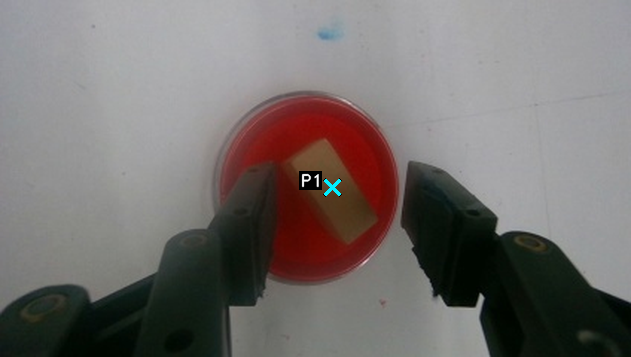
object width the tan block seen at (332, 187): 0.6 inches
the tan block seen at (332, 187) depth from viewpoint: 4.4 inches
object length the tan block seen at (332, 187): 1.4 inches
